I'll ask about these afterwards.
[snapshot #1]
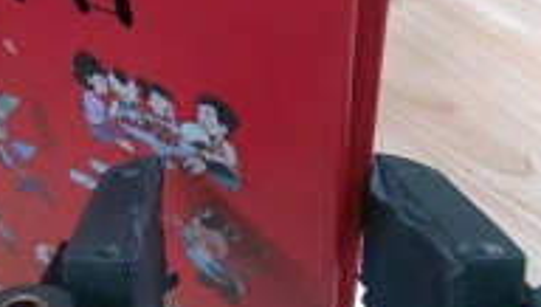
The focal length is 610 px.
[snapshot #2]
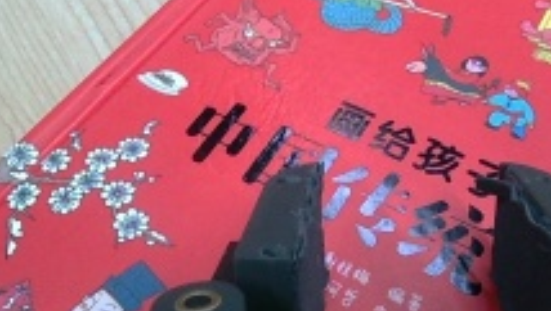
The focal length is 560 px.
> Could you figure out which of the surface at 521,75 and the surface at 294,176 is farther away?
surface at 521,75
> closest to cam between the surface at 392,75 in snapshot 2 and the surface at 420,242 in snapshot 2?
surface at 420,242 in snapshot 2
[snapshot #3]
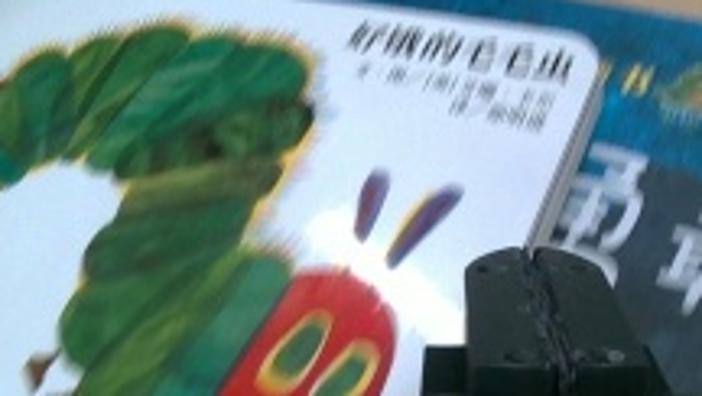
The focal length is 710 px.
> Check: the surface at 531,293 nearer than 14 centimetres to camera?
Yes.
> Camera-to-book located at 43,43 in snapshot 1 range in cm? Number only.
10.4
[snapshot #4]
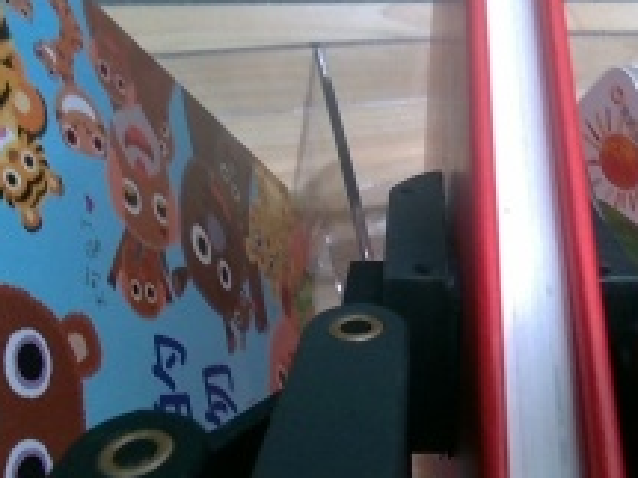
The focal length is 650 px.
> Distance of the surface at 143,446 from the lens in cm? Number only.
6.6
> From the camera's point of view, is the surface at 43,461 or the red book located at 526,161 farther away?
surface at 43,461
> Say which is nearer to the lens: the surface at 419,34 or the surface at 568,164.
surface at 568,164
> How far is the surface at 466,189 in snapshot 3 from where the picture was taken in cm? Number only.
12.8
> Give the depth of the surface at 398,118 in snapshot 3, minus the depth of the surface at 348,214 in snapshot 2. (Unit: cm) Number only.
2.7
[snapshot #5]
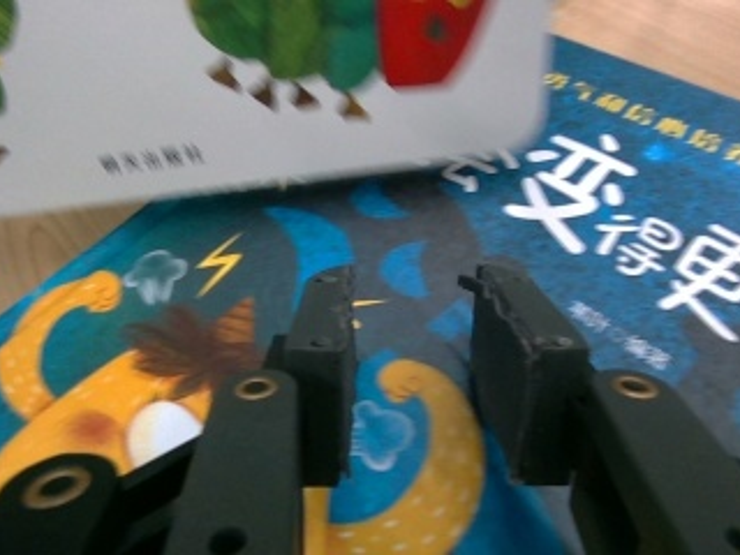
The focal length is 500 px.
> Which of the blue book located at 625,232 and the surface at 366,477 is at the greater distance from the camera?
blue book located at 625,232
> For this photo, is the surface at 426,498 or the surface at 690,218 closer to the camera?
surface at 426,498
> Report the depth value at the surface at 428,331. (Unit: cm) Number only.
11.6
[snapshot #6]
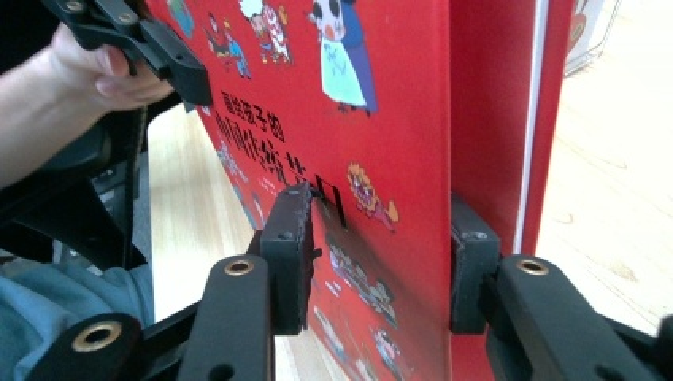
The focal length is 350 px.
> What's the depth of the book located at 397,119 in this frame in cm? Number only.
6.1
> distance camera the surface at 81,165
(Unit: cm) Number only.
41.1
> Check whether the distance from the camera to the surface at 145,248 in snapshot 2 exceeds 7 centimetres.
Yes.
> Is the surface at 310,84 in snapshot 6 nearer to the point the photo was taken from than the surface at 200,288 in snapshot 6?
Yes.
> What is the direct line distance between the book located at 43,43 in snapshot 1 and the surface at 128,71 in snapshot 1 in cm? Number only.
2.1
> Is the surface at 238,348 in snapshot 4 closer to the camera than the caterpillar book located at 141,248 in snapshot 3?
No.
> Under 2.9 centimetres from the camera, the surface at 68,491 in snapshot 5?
No.
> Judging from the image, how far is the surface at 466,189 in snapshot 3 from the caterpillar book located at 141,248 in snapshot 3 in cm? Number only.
6.4
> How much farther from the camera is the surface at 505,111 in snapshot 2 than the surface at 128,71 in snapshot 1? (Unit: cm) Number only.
3.1
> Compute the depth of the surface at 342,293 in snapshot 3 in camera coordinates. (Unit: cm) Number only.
12.3
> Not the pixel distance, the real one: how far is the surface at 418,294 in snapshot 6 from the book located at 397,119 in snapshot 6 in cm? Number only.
4.4
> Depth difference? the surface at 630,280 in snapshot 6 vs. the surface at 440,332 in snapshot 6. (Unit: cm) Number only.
14.4
